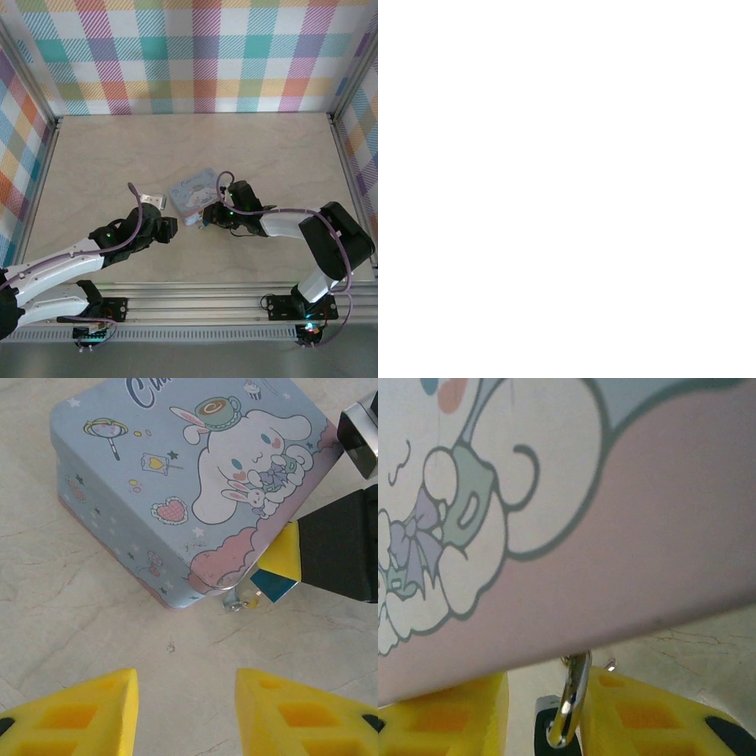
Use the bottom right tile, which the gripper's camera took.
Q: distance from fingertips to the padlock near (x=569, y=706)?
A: 14 mm.
